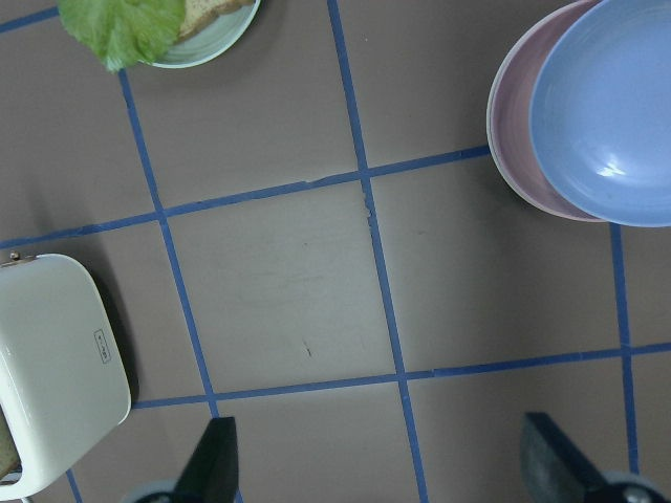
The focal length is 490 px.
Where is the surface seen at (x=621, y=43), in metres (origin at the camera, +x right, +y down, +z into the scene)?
(0.258, -0.192, 0.442)

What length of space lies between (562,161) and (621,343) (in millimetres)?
206

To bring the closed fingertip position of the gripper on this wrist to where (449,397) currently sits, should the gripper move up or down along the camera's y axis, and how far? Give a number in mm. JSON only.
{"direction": "down", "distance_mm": 109}

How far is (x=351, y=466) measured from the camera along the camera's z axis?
0.604 m

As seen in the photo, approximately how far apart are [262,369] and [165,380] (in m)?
0.133

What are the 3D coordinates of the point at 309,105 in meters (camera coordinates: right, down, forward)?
(-0.030, -0.155, 0.508)

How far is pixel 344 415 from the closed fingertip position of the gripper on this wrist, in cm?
45.0

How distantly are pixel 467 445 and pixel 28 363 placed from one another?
0.478 meters

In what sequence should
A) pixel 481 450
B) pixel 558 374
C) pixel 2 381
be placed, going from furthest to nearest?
1. pixel 481 450
2. pixel 558 374
3. pixel 2 381

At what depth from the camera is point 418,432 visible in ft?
1.897

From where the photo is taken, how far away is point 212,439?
131mm

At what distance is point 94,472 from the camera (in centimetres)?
67.1

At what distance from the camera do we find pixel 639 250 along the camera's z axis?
0.492 m

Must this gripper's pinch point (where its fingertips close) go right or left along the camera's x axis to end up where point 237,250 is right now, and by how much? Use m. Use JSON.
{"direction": "left", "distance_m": 0.128}

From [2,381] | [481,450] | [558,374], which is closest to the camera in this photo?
[2,381]

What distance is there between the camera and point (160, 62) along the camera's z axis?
0.500 metres

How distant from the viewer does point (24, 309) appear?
0.476 meters

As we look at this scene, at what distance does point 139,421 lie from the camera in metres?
0.639

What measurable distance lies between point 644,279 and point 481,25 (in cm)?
30.3

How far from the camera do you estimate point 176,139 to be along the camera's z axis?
540mm

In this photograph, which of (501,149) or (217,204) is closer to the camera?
(501,149)

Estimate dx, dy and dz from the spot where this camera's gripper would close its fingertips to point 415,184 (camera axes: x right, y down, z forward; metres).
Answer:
(0.069, -0.129, 0.350)

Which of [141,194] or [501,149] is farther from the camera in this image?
[141,194]

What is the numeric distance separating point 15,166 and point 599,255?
0.667 meters

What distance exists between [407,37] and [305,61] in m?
0.105

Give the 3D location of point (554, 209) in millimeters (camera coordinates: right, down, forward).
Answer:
(208, -43, 469)
